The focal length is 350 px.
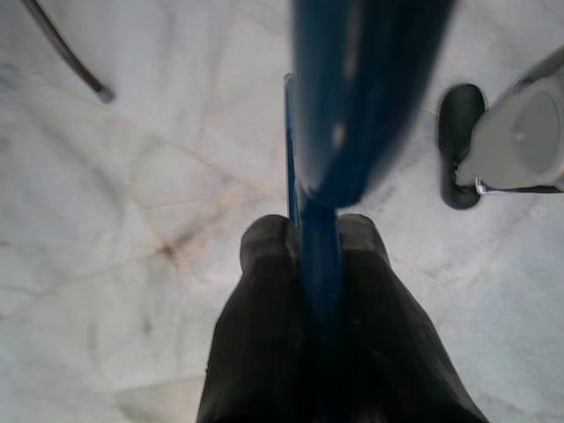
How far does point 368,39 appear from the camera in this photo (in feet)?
0.249

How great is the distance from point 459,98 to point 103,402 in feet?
3.207

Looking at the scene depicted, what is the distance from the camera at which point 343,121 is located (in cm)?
8.6

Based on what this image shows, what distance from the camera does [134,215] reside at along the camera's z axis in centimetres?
70.1

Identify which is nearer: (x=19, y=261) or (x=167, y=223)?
(x=167, y=223)

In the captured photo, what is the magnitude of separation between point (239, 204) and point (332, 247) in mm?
573

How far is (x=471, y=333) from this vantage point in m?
0.617

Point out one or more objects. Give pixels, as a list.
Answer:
- blue hanger (352, 105)

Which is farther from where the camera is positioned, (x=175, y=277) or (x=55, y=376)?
(x=55, y=376)

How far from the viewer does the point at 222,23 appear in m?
0.590

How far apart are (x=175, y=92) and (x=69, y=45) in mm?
232

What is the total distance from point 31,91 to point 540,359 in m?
1.103

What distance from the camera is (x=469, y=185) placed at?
0.521 meters

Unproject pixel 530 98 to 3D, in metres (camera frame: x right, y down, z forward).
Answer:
(0.200, -0.093, 0.280)

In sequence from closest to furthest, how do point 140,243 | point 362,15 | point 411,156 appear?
1. point 362,15
2. point 411,156
3. point 140,243

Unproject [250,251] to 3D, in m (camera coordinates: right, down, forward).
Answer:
(-0.007, 0.009, 0.081)

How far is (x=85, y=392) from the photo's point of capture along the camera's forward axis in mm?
841

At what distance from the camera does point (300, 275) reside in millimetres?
71
